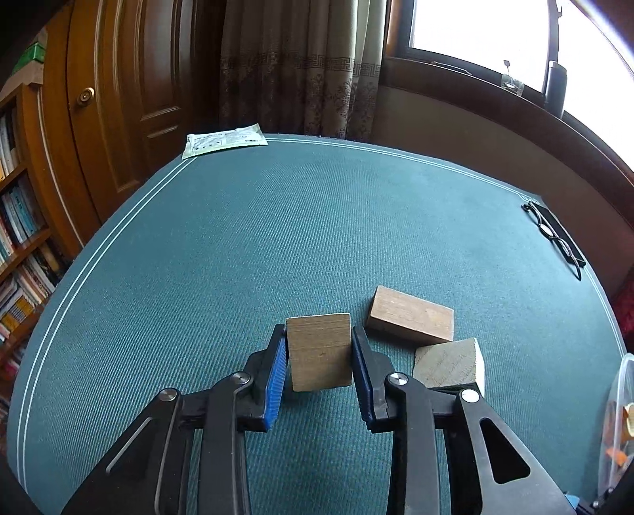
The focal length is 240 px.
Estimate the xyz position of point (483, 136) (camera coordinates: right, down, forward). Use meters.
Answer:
(0.481, -0.383, 0.505)

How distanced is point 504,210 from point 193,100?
1114 mm

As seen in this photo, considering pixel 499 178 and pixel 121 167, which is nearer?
pixel 499 178

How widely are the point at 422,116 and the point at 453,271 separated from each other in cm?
65.8

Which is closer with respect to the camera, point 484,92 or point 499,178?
point 484,92

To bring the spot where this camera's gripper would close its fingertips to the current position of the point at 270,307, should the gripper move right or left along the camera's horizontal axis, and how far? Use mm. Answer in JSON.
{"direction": "left", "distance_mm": 31}

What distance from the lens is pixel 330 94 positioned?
63.0cm

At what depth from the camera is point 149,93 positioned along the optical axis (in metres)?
0.584

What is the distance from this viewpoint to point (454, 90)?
1.586 feet

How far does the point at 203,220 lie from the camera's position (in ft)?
0.715

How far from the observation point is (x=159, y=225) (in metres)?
0.210

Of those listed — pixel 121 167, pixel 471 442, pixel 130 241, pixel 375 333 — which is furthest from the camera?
pixel 121 167

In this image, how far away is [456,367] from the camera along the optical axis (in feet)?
0.377

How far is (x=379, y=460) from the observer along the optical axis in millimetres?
97

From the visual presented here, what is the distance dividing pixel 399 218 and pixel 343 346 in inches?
7.10

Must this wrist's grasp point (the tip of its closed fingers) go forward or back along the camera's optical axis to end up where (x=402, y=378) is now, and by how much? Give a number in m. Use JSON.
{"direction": "back", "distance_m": 0.053}

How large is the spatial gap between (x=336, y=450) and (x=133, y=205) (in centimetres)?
32.1

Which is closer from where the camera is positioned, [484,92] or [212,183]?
[212,183]

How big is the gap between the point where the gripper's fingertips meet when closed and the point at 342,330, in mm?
27

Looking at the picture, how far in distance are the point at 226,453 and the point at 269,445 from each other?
71 mm

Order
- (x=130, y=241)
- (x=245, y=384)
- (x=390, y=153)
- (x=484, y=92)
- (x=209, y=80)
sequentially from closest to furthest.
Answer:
(x=245, y=384), (x=130, y=241), (x=390, y=153), (x=484, y=92), (x=209, y=80)

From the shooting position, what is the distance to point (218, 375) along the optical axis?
124 millimetres

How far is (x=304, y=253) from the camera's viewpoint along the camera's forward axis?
7.76 inches

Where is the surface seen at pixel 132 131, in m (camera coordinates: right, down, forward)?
(-0.716, -0.532, 0.626)

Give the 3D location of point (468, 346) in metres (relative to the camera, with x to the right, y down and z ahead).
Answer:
(0.089, 0.046, 0.118)

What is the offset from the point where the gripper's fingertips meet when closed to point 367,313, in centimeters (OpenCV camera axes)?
(3.5, -0.4, 3.2)

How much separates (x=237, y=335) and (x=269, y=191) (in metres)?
0.173
